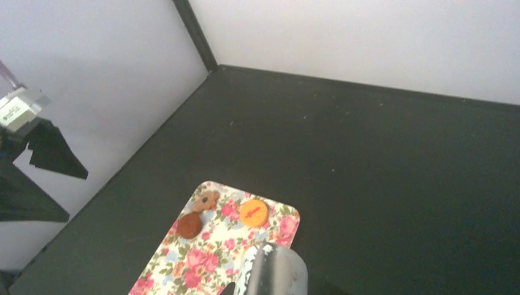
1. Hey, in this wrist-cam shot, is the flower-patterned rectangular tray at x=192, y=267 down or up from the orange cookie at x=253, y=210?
Down
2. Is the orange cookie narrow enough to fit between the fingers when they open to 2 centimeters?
No
